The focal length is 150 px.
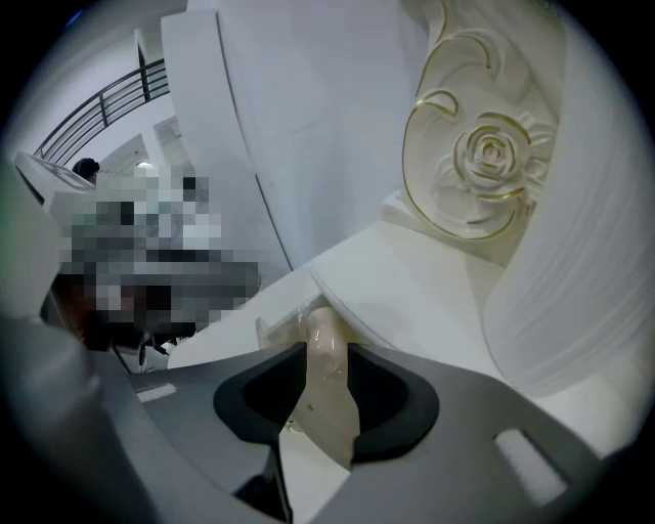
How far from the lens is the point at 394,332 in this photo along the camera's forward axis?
9.4 centimetres

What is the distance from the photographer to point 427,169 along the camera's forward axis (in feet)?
0.398

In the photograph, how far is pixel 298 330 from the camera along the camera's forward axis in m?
0.149

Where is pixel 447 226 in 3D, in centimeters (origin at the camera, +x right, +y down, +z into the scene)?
(12.3, -4.1, 13.3)

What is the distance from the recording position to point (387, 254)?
15.2cm

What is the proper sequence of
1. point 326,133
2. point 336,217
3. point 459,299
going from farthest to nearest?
1. point 336,217
2. point 326,133
3. point 459,299

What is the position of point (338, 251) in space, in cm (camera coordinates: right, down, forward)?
(1.2, -1.7, 17.3)

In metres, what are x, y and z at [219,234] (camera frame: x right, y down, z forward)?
(-0.538, -0.159, 0.671)

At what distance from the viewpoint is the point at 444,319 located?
0.292ft

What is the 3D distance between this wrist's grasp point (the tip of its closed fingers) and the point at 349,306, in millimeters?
34

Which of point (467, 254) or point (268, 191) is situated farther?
point (268, 191)

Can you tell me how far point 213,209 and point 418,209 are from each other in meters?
0.801

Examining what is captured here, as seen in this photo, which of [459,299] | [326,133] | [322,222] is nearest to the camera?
[459,299]

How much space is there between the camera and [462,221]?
0.396 feet

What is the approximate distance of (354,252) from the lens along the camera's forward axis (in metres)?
0.166

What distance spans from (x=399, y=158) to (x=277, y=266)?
89.0cm

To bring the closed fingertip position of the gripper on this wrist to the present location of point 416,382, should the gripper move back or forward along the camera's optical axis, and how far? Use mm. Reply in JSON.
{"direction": "back", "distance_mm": 58}

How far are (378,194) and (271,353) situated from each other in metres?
0.244

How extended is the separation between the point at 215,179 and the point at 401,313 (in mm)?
818

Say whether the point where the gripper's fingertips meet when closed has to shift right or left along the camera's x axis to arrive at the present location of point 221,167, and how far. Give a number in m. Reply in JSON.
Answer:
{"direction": "left", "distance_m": 0.456}

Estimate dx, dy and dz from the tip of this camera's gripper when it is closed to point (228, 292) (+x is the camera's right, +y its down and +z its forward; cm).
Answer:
(-5.6, -3.7, -1.8)

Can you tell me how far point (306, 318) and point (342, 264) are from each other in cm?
6.5

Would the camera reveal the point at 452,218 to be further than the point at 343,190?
No

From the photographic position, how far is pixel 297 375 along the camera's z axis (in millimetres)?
85

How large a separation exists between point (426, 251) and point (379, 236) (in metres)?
0.057

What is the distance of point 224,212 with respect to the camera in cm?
63.4

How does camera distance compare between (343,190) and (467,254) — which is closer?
(467,254)
